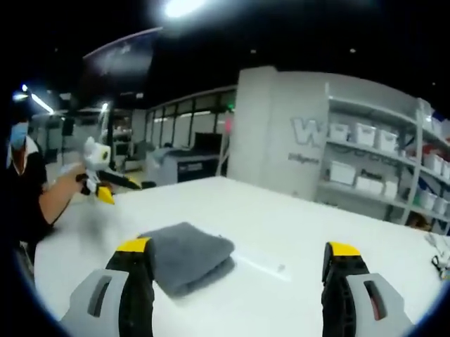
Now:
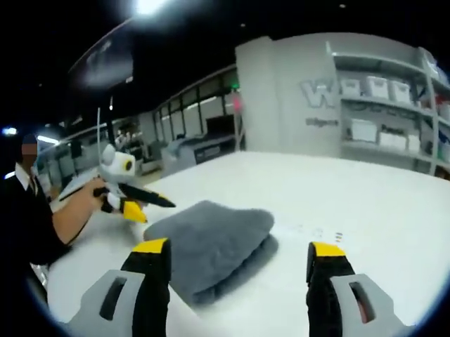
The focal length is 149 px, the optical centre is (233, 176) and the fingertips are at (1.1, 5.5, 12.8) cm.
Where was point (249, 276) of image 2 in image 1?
[212, 282]
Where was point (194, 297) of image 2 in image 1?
[174, 289]
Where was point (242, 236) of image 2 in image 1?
[210, 254]
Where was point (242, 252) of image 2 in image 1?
[209, 264]
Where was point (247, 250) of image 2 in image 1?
[212, 264]
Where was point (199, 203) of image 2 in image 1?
[180, 223]
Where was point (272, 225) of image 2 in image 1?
[232, 250]
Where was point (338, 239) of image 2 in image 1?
[280, 269]
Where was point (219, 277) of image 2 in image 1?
[192, 278]
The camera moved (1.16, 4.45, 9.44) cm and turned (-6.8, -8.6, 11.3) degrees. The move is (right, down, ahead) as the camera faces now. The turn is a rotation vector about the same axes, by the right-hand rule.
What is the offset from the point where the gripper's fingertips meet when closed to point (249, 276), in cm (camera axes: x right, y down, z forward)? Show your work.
Same point in image 1: (212, 282)
Lens distortion: too large to triangulate
Depth ≈ 17.4 cm
Right of the camera ≈ 2.3 cm
Down from the camera ≈ 14.2 cm
Offset = (right, down, depth) − fingertips = (2.3, 14.2, 17.4) − (1.1, 5.5, 12.8) = (1.2, 8.7, 4.6) cm
Between the fingers? no
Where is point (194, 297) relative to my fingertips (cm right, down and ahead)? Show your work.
Same point in image 1: (174, 289)
Lens distortion: too large to triangulate
Depth ≈ 13.4 cm
Right of the camera ≈ -4.8 cm
Down from the camera ≈ 15.0 cm
Offset = (right, down, depth) − fingertips = (-4.8, 15.0, 13.4) − (1.1, 5.5, 12.8) = (-5.9, 9.5, 0.6) cm
Between the fingers? no
